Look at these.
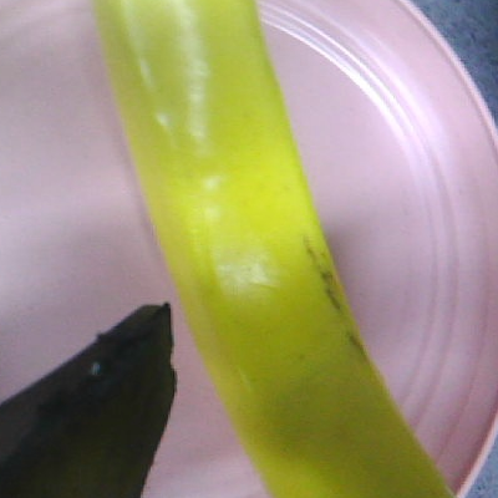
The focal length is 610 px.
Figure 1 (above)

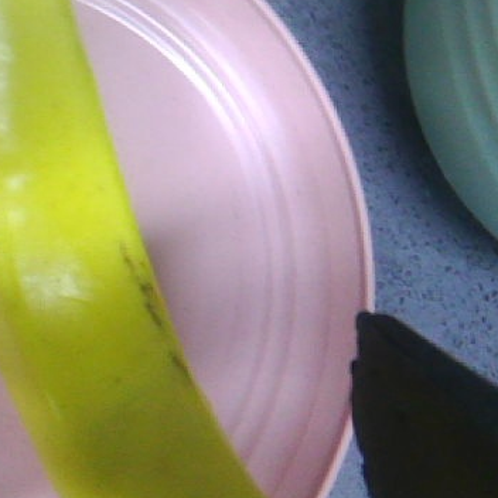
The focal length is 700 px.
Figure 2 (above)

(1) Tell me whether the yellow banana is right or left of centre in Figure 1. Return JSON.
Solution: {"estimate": "right"}
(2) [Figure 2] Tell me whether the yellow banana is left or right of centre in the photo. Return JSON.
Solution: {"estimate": "left"}
